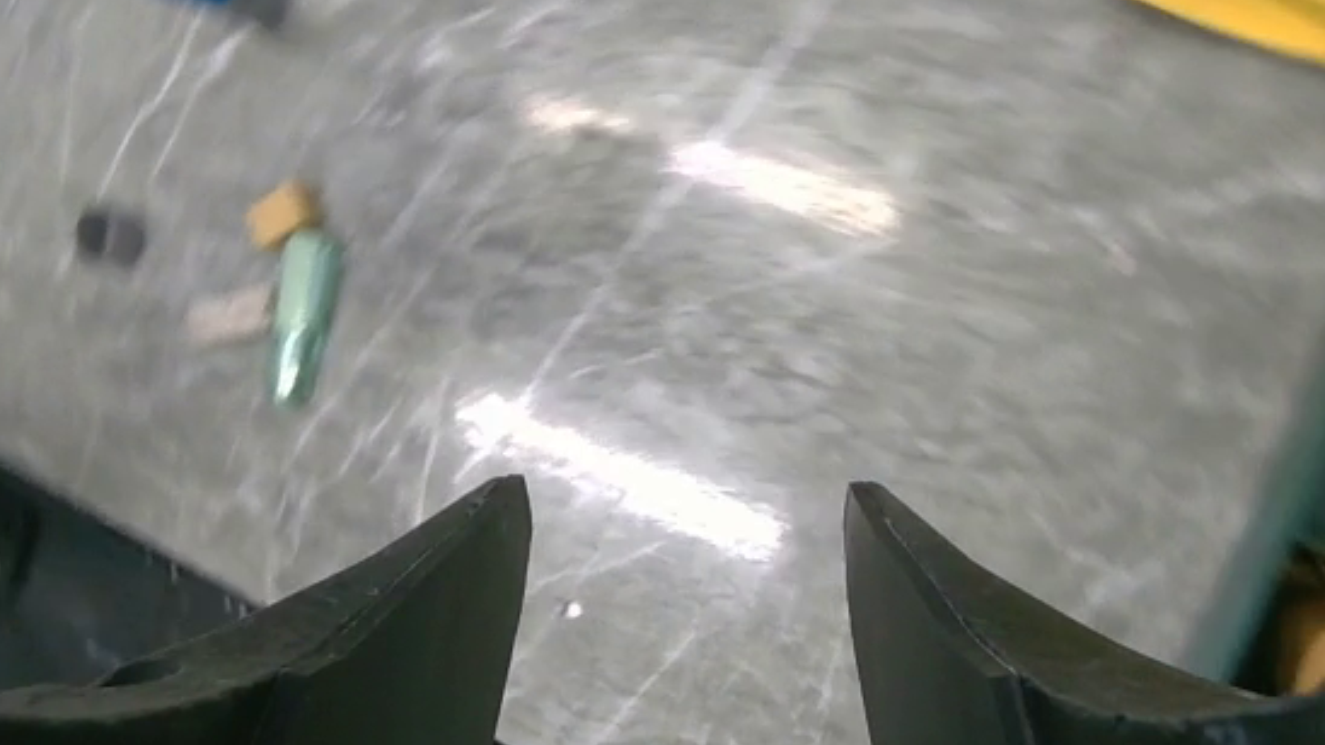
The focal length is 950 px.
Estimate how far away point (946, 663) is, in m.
0.081
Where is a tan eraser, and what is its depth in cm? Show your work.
Position in the image: (291, 206)
Opposite edges: (253, 231), (315, 195)
Size in the image = sqrt((315 - 253)**2 + (231 - 195)**2) = 72 px
Real size ~ 3.7 cm
Distance = focal length * real size / size in the image = 950 * 3.7 / 72 = 48.8 cm
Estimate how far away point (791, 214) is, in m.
0.383
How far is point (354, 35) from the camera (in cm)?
46.3
